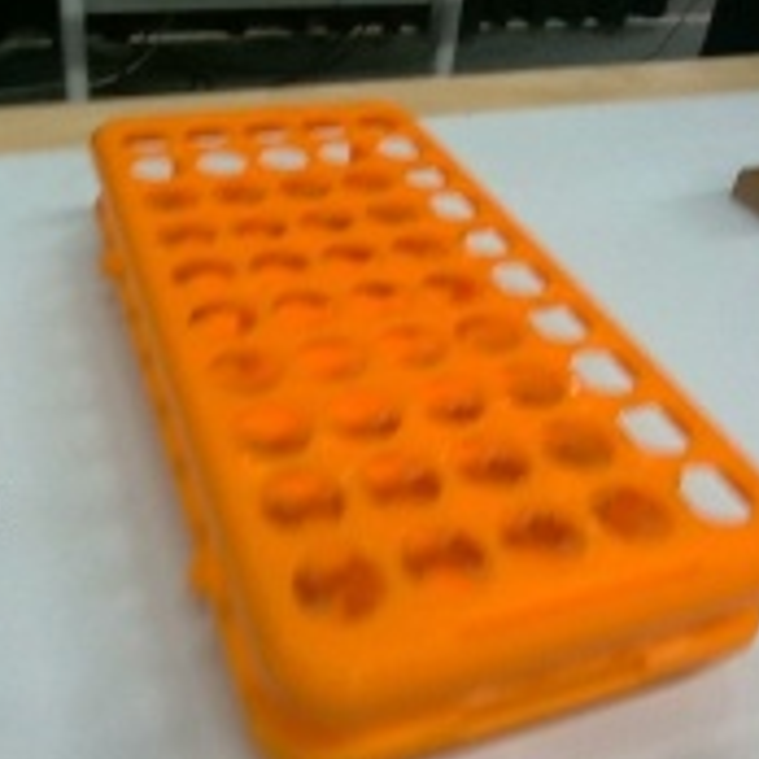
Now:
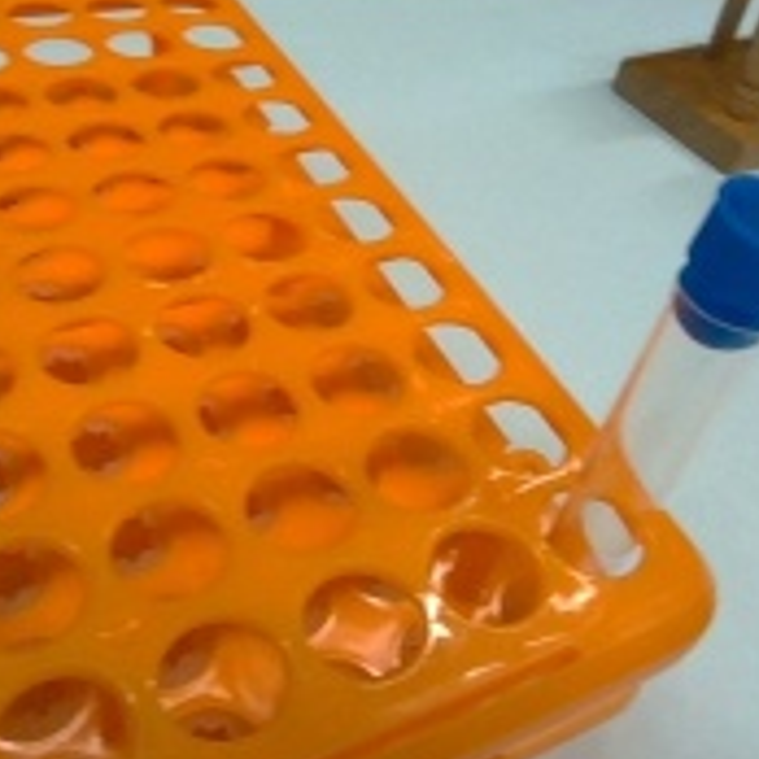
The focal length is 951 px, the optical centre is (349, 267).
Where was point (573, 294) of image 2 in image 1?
[699, 358]
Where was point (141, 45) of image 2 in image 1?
[343, 154]
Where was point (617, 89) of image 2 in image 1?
[736, 196]
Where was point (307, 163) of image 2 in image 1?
[475, 239]
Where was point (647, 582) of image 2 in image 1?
[756, 528]
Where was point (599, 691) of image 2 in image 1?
[720, 602]
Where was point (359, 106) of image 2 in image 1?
[510, 209]
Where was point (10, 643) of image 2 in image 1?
[298, 532]
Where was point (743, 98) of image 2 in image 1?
out of view
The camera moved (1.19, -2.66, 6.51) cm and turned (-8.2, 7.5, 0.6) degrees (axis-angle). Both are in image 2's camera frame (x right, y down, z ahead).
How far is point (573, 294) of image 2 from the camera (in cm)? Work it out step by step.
Same point in image 1: (699, 358)
Lens distortion: small
Corrected for the turn = (699, 358) rotated by (8.2, -7.5, -0.6) degrees = (563, 218)
Disparity in y = 218 - 294 = -76 px
Pixels from centre = 218 - 267 = -49 px
Depth = (focal length · move down - pixels from centre · move ahead) / disparity = (951 · (-2.66) - (-49) · 6.51) / (-76) = (-2529.66 - (-318.99)) / (-76) = -2210.67 / (-76) = 29.1 cm
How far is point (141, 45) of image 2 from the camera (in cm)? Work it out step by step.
Same point in image 1: (343, 154)
Lens distortion: small
Corrected for the turn = (343, 154) rotated by (8.2, -7.5, -0.6) degrees = (214, 11)
Disparity in x = 214 - 141 = 73 px
Pixels from centre = 214 - 349 = -135 px
Depth = (focal length · move right - pixels from centre · move ahead) / disparity = (951 · 1.19 - (-135) · 6.51) / 73 = (1131.69 - (-878.85)) / 73 = 2010.54 / 73 = 27.5 cm
